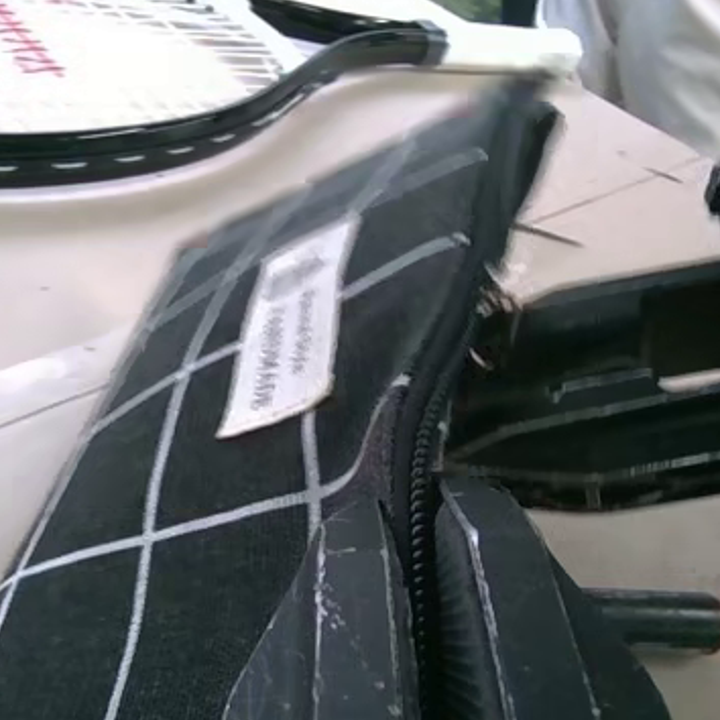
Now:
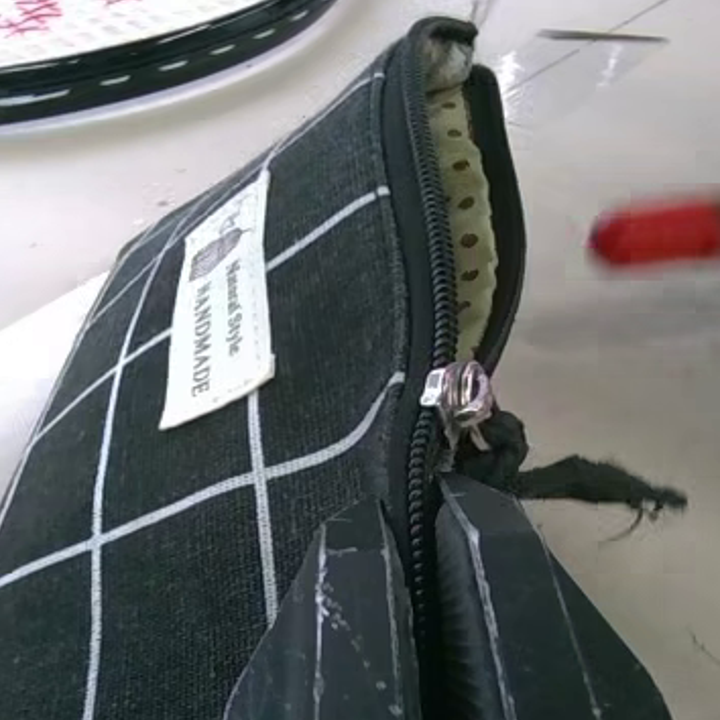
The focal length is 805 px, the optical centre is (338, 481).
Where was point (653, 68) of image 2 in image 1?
[563, 275]
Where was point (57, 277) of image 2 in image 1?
out of view
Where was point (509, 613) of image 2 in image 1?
on the gripper
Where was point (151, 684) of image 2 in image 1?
on the gripper
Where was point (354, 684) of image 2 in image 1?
on the gripper
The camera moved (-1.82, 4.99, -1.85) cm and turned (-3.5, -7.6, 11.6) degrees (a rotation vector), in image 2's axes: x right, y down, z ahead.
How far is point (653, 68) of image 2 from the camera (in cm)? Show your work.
In image 1: (563, 275)
Lens distortion: too large to triangulate
Depth: about 36.0 cm
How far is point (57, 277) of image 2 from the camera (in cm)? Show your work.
In image 1: out of view, so can't triangulate
Depth: about 24.4 cm
